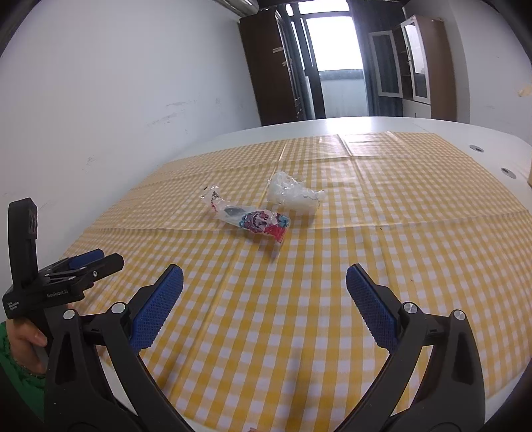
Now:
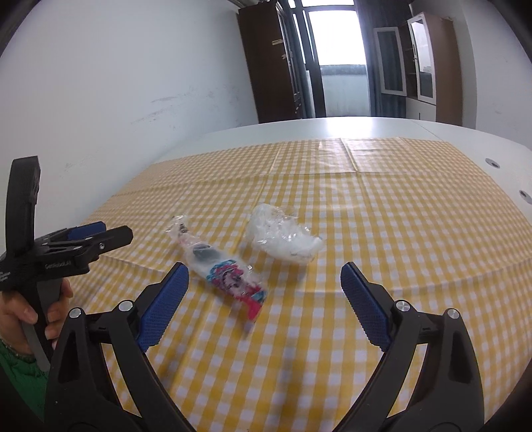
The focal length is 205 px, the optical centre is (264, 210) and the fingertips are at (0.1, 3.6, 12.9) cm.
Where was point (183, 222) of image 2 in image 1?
[215, 190]
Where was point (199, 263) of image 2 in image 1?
[231, 216]
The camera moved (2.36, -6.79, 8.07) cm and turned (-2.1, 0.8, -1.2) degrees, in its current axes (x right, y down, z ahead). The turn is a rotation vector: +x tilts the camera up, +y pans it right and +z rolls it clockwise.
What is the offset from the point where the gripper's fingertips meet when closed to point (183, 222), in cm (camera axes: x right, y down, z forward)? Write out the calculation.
Match in image 1: (215, 190)
Lens distortion: small
Without the rotation = (215, 190) rotated by (2.1, -0.8, 1.2) degrees = (212, 181)
Shift in y = 181 − 222 = -41 px
Pixels from centre = 181 − 210 = -29 px
Depth = (focal length × move down − pixels from centre × move ahead) / shift = (205 × (-6.79) − (-29) × 8.07) / (-41) = (-1391.95 − (-234.03)) / (-41) = -1157.92 / (-41) = 28.2 cm
Right of the camera ≈ -11.9 cm
Down from the camera ≈ 1.6 cm
From the fingertips = (right, down, depth) − fingertips = (-11.9, 1.6, 28.2) − (0.1, 3.6, 12.9) = (-12.0, -2.0, 15.3) cm
Between the fingers? no
